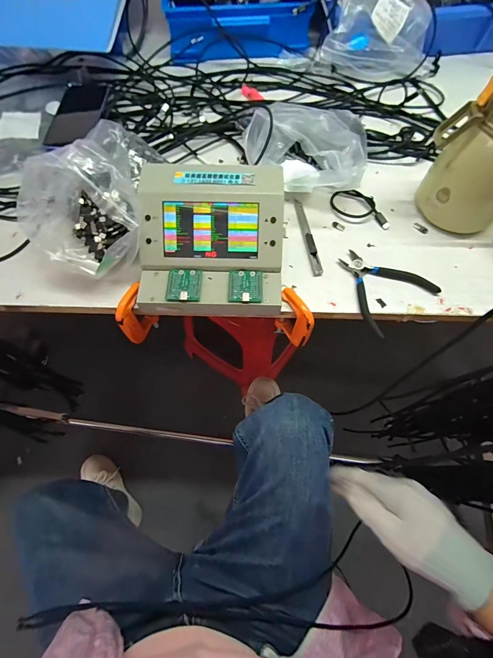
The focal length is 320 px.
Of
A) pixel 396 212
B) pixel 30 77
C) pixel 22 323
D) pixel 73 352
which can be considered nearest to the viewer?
pixel 396 212

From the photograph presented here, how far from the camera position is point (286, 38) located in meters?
0.59

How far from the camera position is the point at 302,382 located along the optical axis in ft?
3.15

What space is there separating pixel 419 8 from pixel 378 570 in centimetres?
103.1

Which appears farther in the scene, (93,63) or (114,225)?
(93,63)

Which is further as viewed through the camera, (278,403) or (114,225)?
(278,403)

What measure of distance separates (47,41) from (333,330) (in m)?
0.86

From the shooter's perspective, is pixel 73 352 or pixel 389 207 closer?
pixel 389 207

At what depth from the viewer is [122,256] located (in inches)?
14.80

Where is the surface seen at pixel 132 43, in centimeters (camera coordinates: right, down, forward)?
(-22.9, -57.4, 63.9)

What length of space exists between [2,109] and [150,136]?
10.24 inches

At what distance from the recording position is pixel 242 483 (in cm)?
46.6

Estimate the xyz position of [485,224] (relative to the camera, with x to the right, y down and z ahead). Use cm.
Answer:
(32.5, -14.3, 43.3)

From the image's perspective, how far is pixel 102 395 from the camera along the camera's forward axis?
1334mm

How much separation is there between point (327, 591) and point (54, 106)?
2.765 feet

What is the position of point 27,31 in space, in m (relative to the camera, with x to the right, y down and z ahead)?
(-0.386, -0.524, 0.560)

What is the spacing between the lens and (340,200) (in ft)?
1.54

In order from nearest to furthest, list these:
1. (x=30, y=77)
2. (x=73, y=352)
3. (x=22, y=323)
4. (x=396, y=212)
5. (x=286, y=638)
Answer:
1. (x=286, y=638)
2. (x=396, y=212)
3. (x=30, y=77)
4. (x=22, y=323)
5. (x=73, y=352)

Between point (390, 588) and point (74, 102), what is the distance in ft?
3.41

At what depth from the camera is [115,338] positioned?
1291 millimetres

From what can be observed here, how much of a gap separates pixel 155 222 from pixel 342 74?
1.636ft

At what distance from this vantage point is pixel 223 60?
0.59m

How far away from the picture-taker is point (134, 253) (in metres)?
0.38
